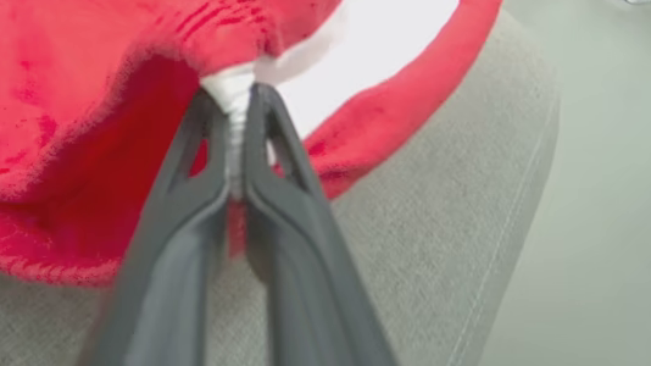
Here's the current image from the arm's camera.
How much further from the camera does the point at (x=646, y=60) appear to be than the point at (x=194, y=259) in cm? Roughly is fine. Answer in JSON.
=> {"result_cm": 180}
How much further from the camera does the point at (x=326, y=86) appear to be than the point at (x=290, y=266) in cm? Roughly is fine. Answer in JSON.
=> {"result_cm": 6}
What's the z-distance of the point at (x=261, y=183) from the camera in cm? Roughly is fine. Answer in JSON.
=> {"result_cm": 8}
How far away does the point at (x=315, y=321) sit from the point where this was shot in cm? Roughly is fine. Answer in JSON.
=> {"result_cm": 7}
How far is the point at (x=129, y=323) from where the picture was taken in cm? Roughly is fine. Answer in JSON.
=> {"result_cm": 6}
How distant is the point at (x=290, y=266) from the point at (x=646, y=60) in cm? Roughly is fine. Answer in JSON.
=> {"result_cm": 206}
